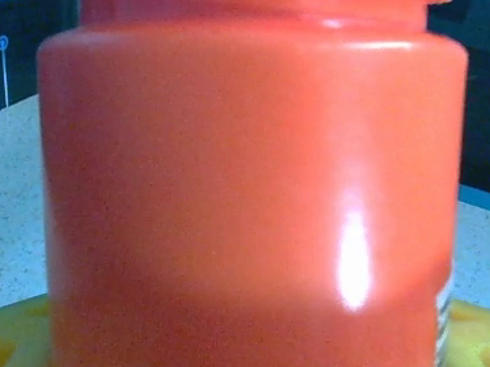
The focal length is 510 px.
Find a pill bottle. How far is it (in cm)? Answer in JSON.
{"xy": [249, 210], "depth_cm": 4.7}
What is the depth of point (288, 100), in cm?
4.5
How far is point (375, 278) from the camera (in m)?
0.050
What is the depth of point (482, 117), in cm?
62.1
